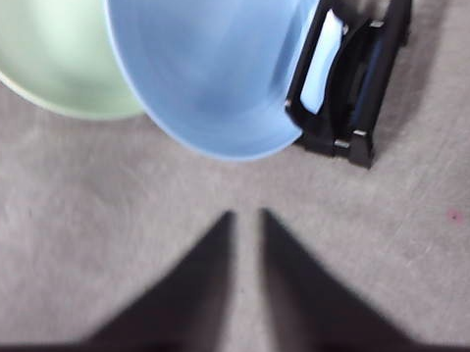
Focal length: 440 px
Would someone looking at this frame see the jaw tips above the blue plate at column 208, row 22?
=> No.
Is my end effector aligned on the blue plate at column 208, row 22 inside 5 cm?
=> Yes.
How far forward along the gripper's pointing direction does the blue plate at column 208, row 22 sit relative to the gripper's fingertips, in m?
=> 0.207
